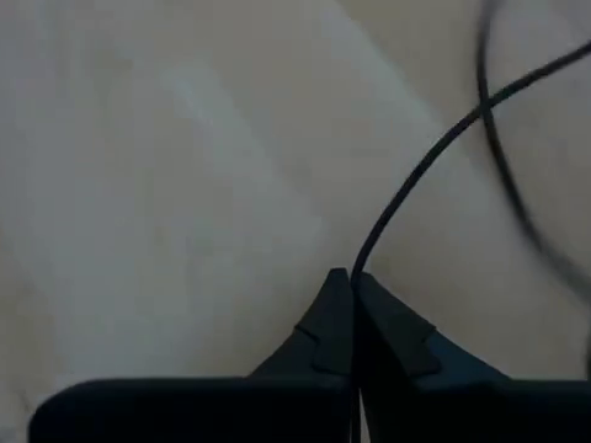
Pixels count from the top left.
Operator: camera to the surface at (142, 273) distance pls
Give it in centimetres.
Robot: Approximately 11.5cm.
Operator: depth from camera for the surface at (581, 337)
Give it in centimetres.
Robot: Maybe 9.4cm.
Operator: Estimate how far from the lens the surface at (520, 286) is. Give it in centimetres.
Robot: Estimated at 9.7cm.
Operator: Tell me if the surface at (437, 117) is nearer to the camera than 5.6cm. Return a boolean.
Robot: false
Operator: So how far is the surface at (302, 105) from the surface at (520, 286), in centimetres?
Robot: Approximately 7.3cm.
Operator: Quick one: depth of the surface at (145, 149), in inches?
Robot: That's 4.6in.
